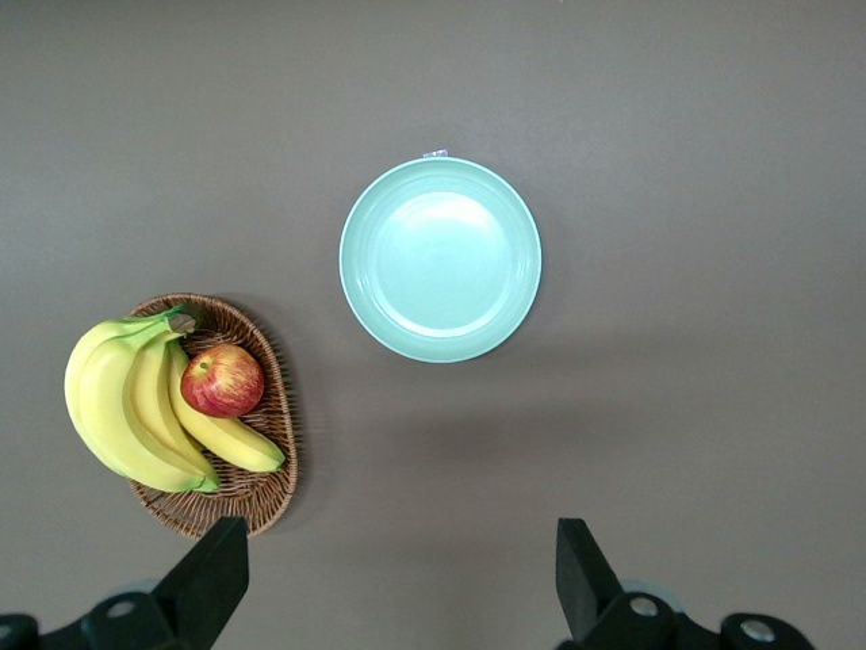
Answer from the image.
### Give the vector from the gripper fingertips to the apple in cm, in the camera frame with x right, y down, z forward.
(-19.5, -1.5, 34.0)

